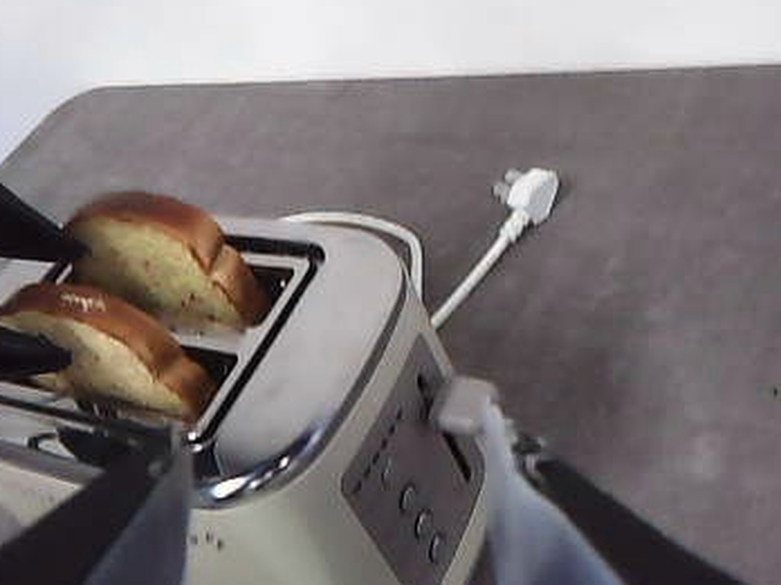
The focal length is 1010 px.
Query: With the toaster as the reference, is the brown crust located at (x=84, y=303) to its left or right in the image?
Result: left
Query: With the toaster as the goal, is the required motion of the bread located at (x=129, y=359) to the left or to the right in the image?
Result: right
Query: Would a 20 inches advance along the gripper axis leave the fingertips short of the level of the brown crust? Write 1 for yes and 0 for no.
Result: 0
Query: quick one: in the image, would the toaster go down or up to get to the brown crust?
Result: up
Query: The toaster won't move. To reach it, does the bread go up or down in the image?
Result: down
